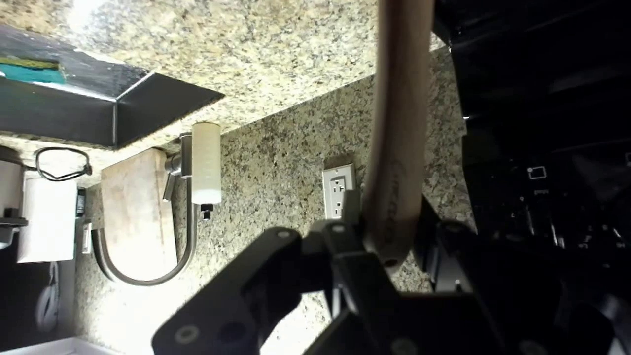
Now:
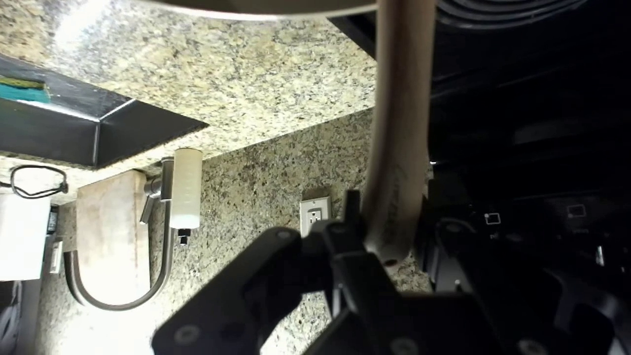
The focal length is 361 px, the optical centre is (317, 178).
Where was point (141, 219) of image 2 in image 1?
[164, 196]
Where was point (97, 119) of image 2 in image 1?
[114, 99]
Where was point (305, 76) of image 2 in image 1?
[323, 33]
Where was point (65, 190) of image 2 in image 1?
[89, 172]
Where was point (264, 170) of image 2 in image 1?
[283, 140]
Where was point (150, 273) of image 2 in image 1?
[176, 249]
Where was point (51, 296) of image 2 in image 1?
[85, 275]
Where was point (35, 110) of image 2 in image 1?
[52, 92]
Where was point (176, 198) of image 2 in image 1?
[197, 174]
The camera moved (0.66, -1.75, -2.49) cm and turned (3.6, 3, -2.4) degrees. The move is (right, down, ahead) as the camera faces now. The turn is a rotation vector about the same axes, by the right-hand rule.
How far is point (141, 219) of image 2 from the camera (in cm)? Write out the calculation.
In image 1: (164, 196)
Lens distortion: small
Corrected for the turn = (164, 196) rotated by (-3.6, -3, 2.4) degrees = (139, 213)
Parallax in y = 213 - 219 = -6 px, too small to triangulate
Estimated depth: about 95.2 cm
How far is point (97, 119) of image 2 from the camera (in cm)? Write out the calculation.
In image 1: (114, 99)
Lens distortion: small
Corrected for the turn = (114, 99) rotated by (-3.6, -3, 2.4) degrees = (94, 111)
Parallax in y = 111 - 119 = -8 px, too small to triangulate
Estimated depth: about 104.0 cm
